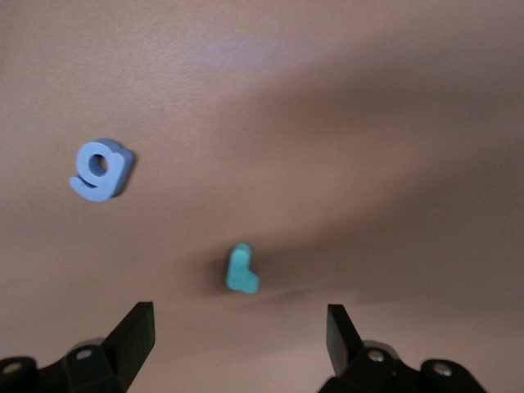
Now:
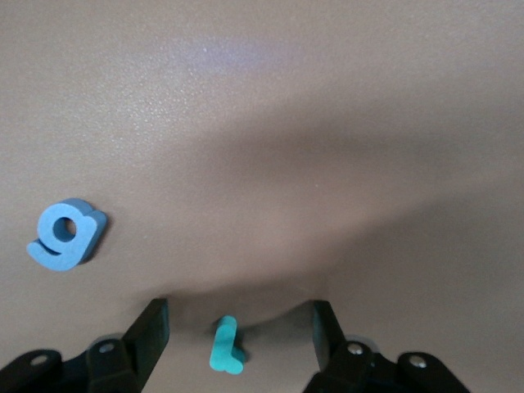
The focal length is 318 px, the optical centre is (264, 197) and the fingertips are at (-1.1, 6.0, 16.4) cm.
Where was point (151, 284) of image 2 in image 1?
[175, 216]
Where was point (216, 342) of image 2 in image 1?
[231, 265]
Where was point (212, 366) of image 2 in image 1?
[228, 285]
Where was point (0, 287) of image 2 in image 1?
[52, 216]
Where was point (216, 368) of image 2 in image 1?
[232, 287]
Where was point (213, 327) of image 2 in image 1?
[227, 253]
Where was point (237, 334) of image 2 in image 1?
[251, 260]
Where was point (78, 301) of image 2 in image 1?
[114, 229]
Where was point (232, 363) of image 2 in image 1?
[247, 285]
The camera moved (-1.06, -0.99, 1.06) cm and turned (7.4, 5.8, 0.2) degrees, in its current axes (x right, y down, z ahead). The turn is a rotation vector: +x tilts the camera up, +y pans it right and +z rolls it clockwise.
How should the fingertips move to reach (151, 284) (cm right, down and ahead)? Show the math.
In image 1: (175, 216)
Lens distortion: small
Corrected for the turn = (175, 216) rotated by (-7.4, -5.8, -0.2) degrees = (137, 260)
Shift in y = 260 - 284 = -24 px
Pixels from centre = 260 - 197 = 63 px
Depth = (focal length * move down - pixels from centre * move ahead) / shift = (318 * (-0.99) - 63 * 1.06) / (-24) = (-314.82 - 66.78) / (-24) = -381.6 / (-24) = 15.9 cm
Right of the camera = (x - centre x) * depth / focal length = (151 - 264) * 15.9 / 318 = -5.7 cm
Down from the camera = (y - centre y) * depth / focal length = (284 - 197) * 15.9 / 318 = 4.3 cm
Offset = (right, down, depth) - fingertips = (-5.7, 4.3, 15.9) - (-1.1, 6.0, 16.4) = (-4.6, -1.7, -0.5) cm
If I closed now, would that point be between the fingertips? maybe
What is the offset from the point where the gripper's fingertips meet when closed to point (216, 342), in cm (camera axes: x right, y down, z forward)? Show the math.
In image 1: (231, 265)
Lens distortion: small
Corrected for the turn = (231, 265) rotated by (-7.4, -5.8, -0.2) degrees = (196, 311)
Shift in y = 311 - 342 = -31 px
Pixels from centre = 311 - 197 = 114 px
Depth = (focal length * move down - pixels from centre * move ahead) / shift = (318 * (-0.99) - 114 * 1.06) / (-31) = (-314.82 - 120.84) / (-31) = -435.66 / (-31) = 14.1 cm
Right of the camera = (x - centre x) * depth / focal length = (216 - 264) * 14.1 / 318 = -2.1 cm
Down from the camera = (y - centre y) * depth / focal length = (342 - 197) * 14.1 / 318 = 6.4 cm
Offset = (right, down, depth) - fingertips = (-2.1, 6.4, 14.1) - (-1.1, 6.0, 16.4) = (-1.0, 0.4, -2.3) cm
If I closed now, would that point be between the fingertips? yes
